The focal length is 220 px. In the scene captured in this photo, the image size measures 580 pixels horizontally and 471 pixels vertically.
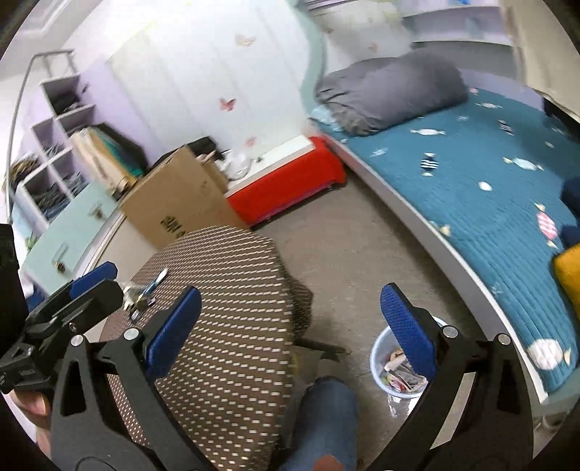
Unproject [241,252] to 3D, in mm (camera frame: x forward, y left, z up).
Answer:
(351, 79, -47)

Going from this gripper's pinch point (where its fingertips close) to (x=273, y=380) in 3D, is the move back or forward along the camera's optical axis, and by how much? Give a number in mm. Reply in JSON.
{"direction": "forward", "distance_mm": 49}

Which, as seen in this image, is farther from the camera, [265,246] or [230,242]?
[230,242]

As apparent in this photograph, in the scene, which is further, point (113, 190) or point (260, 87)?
point (260, 87)

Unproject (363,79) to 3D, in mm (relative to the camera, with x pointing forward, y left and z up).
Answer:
(1045, -417, 828)

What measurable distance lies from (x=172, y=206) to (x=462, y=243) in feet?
4.003

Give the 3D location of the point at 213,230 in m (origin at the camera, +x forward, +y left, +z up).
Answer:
(0.450, 0.163, -0.015)

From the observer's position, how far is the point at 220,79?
1.302 m

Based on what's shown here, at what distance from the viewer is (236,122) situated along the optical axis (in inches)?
59.73

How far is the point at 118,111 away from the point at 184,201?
1.069 metres

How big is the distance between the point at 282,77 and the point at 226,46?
0.491 m

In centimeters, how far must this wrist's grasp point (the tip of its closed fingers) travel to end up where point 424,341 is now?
8.3

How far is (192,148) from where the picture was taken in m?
1.388

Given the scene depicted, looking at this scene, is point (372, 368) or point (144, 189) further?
point (144, 189)

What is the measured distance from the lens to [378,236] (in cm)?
112.5

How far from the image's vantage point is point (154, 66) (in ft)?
3.631

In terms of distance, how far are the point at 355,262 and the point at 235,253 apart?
852mm

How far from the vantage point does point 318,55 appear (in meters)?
1.287

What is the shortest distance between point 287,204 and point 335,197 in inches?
13.26

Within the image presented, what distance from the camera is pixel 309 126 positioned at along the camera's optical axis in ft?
5.323

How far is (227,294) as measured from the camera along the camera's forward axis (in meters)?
0.296

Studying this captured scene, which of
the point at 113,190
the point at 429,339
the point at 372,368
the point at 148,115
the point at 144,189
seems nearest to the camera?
the point at 429,339

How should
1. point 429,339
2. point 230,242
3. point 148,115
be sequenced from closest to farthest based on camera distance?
1. point 429,339
2. point 230,242
3. point 148,115

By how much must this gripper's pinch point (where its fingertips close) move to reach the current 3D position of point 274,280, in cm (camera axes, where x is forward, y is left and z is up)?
(14.8, 2.2, -3.6)

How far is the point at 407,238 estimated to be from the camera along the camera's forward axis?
1020mm

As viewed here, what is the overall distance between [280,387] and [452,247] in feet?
1.744

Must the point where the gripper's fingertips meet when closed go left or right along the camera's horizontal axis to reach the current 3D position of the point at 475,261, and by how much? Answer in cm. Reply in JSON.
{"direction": "right", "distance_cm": 43.6}
